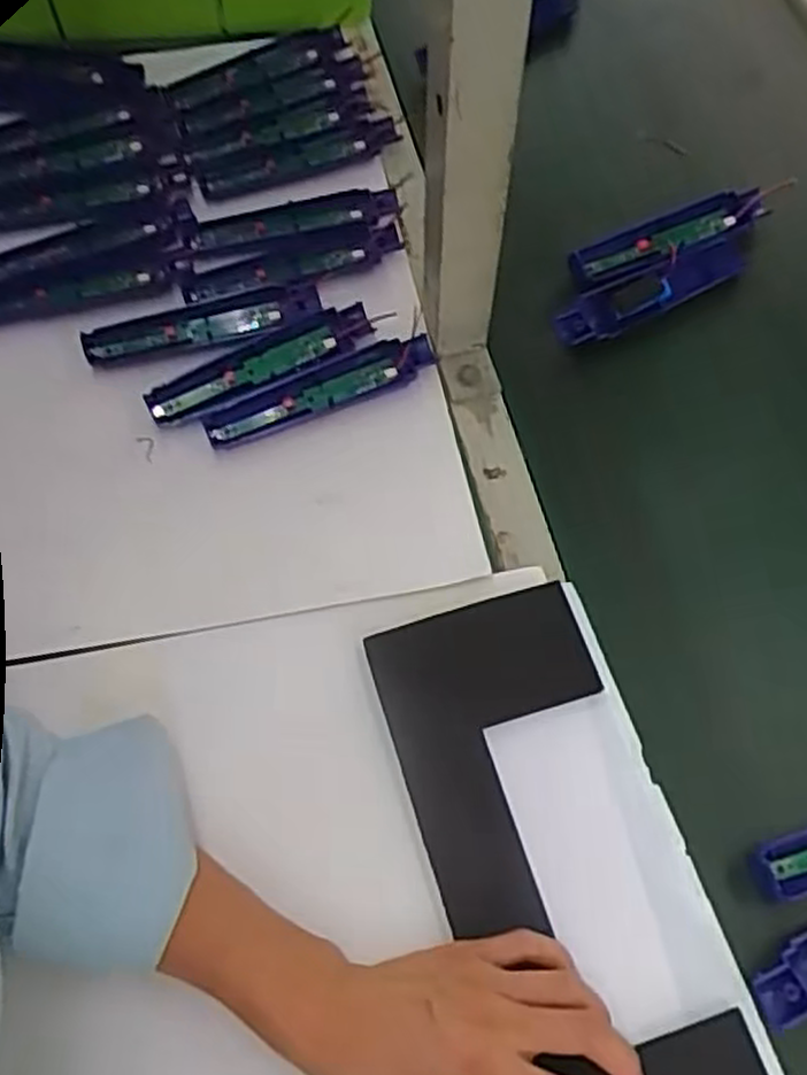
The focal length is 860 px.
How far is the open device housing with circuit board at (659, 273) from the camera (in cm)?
66.9
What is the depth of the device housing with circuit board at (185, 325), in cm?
62.8
